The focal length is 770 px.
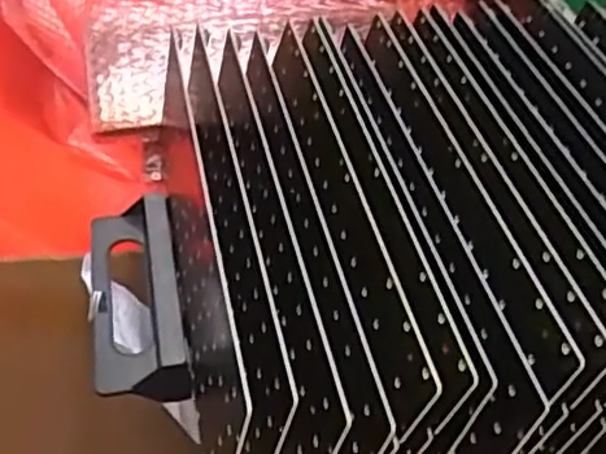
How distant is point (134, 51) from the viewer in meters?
0.538

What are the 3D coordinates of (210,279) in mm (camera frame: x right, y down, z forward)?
(-42, 24, 351)

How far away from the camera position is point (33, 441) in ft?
2.504

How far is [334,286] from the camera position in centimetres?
34.3

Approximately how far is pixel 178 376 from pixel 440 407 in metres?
0.150

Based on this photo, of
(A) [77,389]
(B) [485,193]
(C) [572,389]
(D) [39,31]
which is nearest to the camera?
(C) [572,389]

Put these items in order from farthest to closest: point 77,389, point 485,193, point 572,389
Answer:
point 77,389 → point 485,193 → point 572,389

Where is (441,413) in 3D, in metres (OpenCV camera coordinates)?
(0.056, 0.075, 0.312)

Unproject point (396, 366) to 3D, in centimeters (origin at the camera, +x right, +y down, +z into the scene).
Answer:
(3.9, 5.8, 31.8)

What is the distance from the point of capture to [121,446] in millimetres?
760

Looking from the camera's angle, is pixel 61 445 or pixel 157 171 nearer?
pixel 157 171

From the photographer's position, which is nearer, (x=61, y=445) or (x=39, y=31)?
(x=61, y=445)

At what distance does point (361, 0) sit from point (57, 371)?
1.479 feet

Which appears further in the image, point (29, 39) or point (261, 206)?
point (29, 39)

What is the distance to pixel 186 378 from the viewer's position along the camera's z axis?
0.402 meters

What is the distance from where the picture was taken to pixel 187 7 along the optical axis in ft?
1.849

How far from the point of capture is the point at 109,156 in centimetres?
95.8

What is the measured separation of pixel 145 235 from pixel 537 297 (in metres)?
0.243

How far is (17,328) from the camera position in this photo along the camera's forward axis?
28.59 inches

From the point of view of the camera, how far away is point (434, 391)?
29.7cm

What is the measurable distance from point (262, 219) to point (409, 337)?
0.333 feet

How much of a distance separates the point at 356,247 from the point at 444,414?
0.096 meters

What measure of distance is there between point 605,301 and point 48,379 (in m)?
0.572
